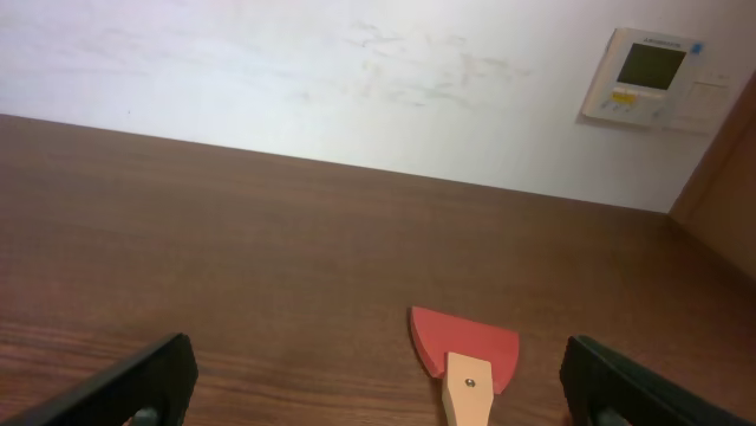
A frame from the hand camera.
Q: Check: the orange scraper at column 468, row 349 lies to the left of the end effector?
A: no
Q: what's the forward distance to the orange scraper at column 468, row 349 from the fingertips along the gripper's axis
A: approx. 16.7 centimeters
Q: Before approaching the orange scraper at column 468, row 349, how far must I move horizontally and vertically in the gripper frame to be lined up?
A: 7.6 centimeters right, 16.1 centimeters down
